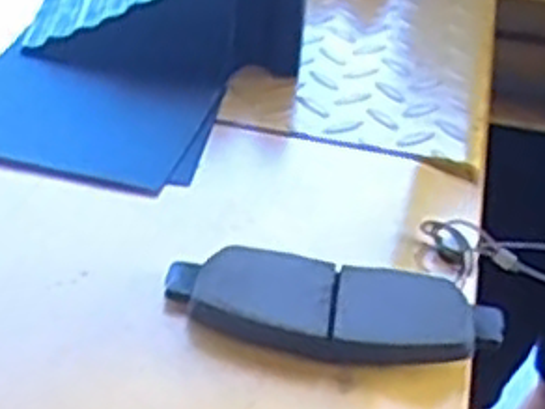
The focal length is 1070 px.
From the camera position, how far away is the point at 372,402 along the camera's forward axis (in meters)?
0.428

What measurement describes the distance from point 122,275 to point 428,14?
37.7cm

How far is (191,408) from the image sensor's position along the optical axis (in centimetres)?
41.0

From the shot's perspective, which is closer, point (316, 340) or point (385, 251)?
point (316, 340)

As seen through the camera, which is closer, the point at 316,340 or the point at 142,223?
the point at 316,340

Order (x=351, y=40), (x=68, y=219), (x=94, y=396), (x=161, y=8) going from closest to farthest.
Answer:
1. (x=94, y=396)
2. (x=68, y=219)
3. (x=161, y=8)
4. (x=351, y=40)

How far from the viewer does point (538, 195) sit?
1.315 meters

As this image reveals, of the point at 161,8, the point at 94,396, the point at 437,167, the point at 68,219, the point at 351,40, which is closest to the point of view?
the point at 94,396

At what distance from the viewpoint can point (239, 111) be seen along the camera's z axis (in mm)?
625

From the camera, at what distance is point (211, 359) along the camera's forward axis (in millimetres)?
445

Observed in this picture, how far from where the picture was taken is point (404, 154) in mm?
599

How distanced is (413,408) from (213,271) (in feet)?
0.347

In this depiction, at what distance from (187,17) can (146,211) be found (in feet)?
0.586

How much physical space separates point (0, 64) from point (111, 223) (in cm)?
19.4

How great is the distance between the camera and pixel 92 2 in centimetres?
69.3

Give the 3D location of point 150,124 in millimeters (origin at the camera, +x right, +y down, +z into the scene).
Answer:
(-68, -45, 600)

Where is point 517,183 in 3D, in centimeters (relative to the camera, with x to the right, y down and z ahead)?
(30.1, -2.5, 131.2)

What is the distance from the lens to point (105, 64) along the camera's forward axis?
25.49 inches

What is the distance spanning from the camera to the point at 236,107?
625 millimetres

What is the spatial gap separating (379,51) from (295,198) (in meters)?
0.187

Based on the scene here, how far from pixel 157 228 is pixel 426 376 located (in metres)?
0.151

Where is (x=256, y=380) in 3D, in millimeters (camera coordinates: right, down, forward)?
(-6, 71, 431)
